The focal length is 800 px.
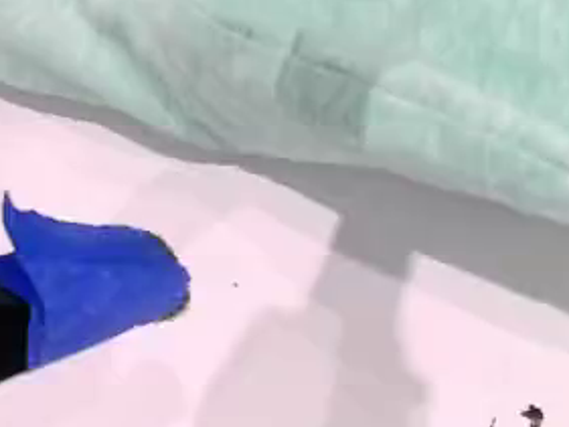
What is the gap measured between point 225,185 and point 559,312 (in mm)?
69

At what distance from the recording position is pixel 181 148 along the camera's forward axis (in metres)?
0.170

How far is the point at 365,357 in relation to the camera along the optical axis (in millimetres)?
143

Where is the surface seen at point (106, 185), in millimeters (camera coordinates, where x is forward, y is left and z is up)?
(174, 39, 6)

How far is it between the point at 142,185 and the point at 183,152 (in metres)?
0.011

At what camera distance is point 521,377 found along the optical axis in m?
0.132

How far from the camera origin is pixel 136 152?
0.572 ft

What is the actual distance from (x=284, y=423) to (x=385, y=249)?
0.037m

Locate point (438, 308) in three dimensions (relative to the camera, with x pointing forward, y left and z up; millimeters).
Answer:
(141, -27, -17)

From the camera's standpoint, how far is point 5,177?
18.5 cm

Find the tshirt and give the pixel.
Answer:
[511,17]

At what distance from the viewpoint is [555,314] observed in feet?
0.437

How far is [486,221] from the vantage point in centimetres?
14.4

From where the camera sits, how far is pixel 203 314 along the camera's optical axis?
158mm
